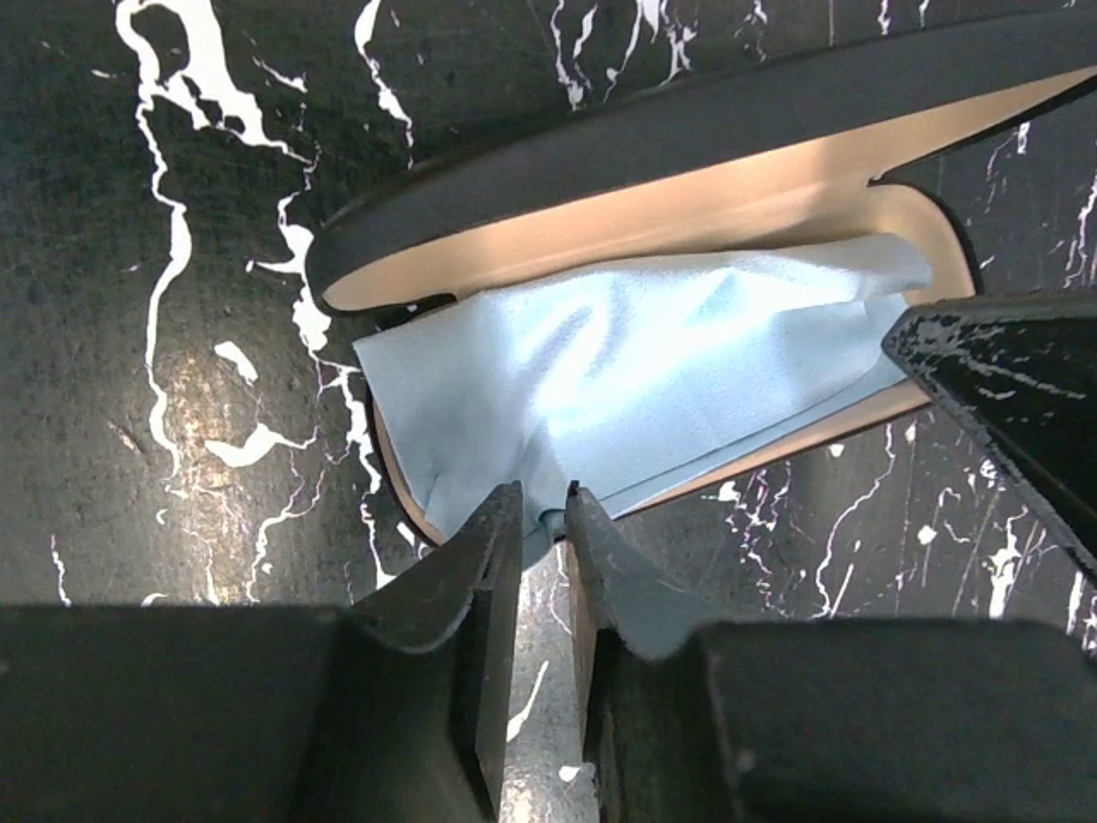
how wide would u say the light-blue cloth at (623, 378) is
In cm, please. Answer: Roughly 5.5cm
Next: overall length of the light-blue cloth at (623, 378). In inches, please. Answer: Roughly 5.2in
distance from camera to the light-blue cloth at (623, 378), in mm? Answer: Roughly 155mm
